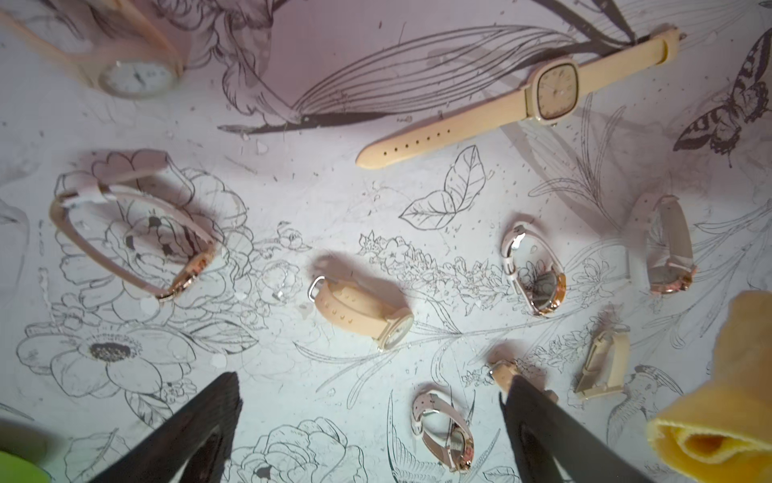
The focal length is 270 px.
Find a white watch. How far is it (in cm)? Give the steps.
Pixel: (663, 279)
Opposite edges: (653, 193), (665, 293)
Span in pixels = sqrt((665 - 653)^2 + (293 - 193)^2) = 101 px
True span ≈ 7.5 cm
Depth = focal length * true span / span in pixels = 270 * 7.5 / 101 = 20.0 cm
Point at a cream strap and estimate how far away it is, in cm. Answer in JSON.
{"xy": [95, 193], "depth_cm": 13.2}
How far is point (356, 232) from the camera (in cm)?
18.3
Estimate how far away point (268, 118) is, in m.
0.154
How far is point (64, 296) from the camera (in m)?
0.164
